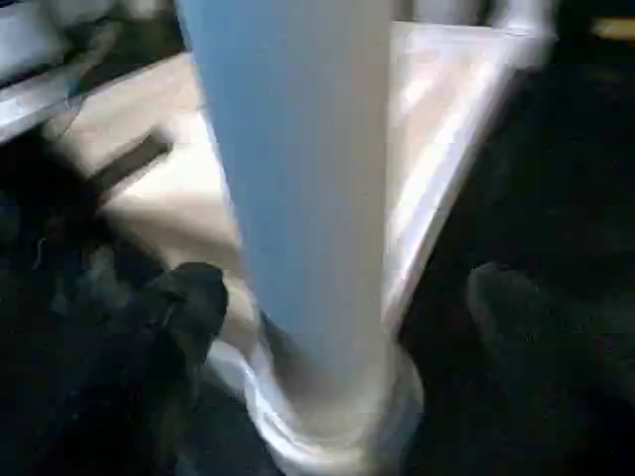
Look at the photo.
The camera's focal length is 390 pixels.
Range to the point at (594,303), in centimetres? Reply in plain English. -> About 22.7 cm from the camera.
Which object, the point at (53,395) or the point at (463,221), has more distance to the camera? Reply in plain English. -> the point at (463,221)
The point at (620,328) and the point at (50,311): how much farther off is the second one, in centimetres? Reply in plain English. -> Close to 4.2 cm.
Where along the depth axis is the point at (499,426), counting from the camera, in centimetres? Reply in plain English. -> The camera is 17.5 cm from the point at (499,426).
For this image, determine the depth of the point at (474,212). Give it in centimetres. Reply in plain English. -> Roughly 30.4 cm.
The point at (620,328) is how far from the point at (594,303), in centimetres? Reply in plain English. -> Close to 1.9 cm.
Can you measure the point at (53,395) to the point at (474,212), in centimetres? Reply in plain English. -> 29.8 cm or so.
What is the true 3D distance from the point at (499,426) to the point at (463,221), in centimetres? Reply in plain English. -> approx 15.9 cm
